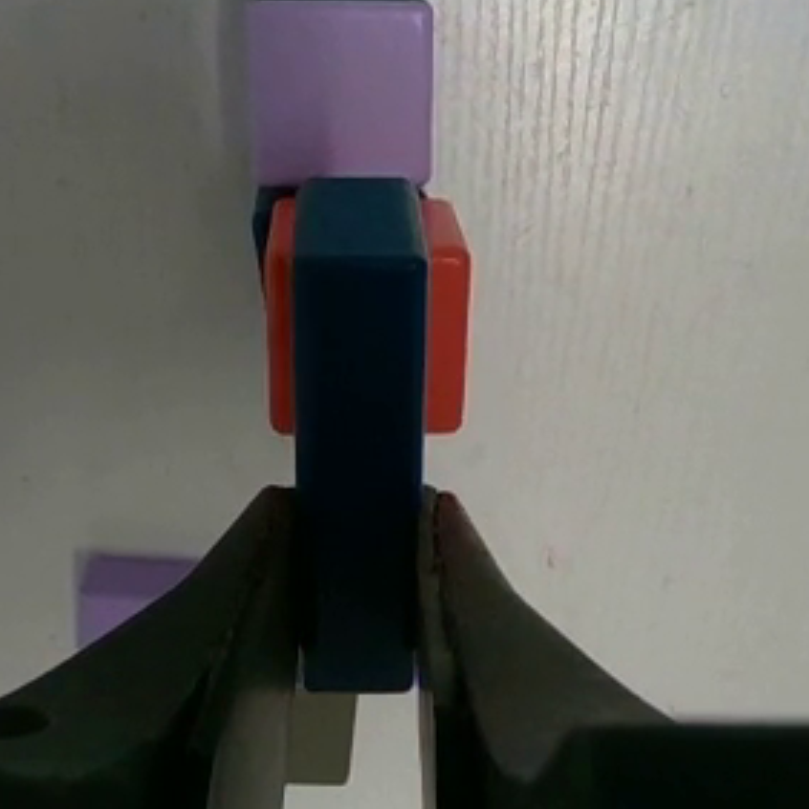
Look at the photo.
Okay, so there's the purple block located at (342, 70). Is the dark blue block located at (362, 256) closer to the camera than that, or farther? Answer: closer
Is the dark blue block located at (362, 256) narrow enough for the fingers, given they open to 3 centimeters? (yes/no) Answer: yes
